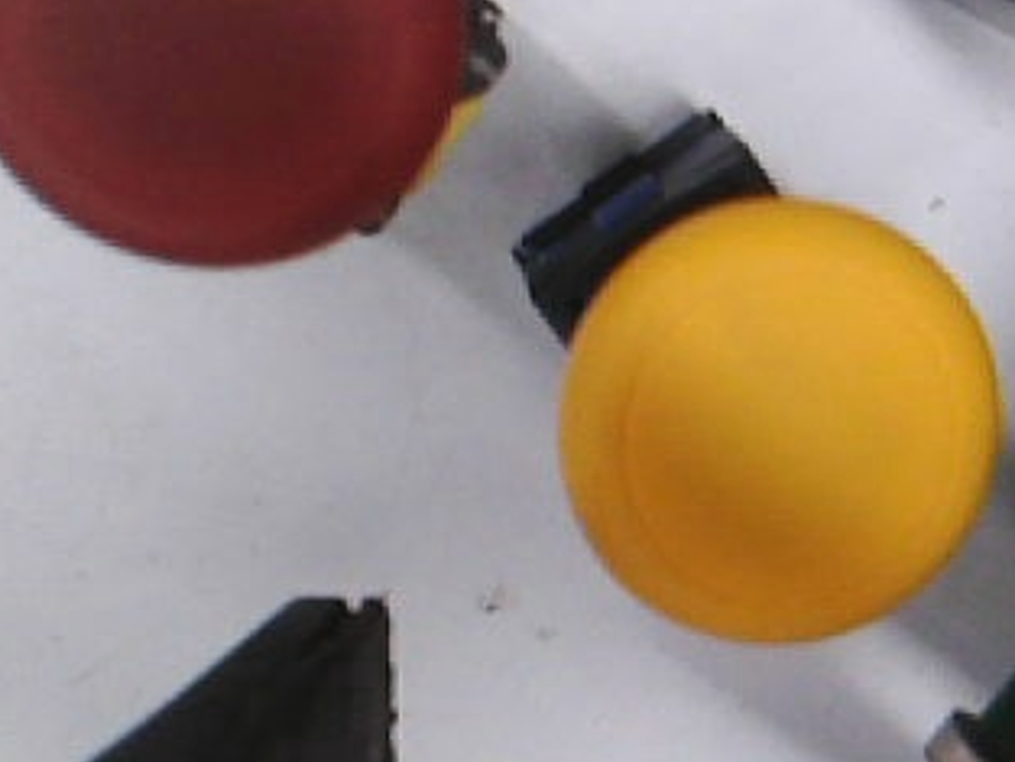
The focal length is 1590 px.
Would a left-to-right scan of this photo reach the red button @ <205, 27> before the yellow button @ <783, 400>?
Yes.
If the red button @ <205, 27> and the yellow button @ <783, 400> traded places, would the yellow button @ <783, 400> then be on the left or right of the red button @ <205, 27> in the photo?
Left.
